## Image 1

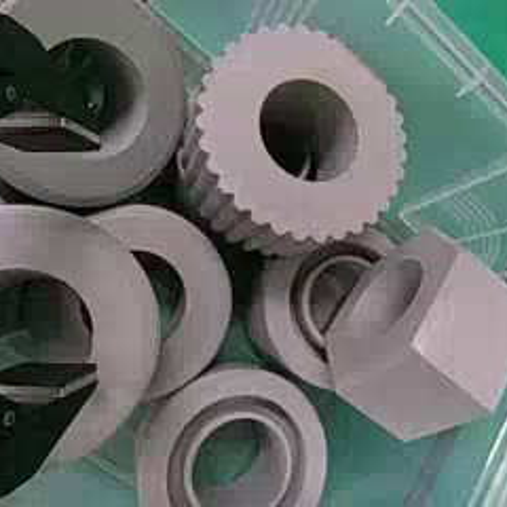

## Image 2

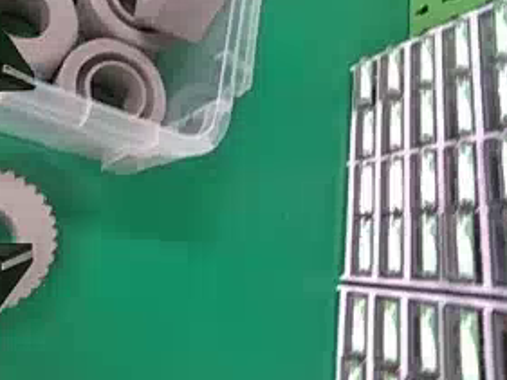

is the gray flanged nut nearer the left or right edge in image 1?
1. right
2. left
1
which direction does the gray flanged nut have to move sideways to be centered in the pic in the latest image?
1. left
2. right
2
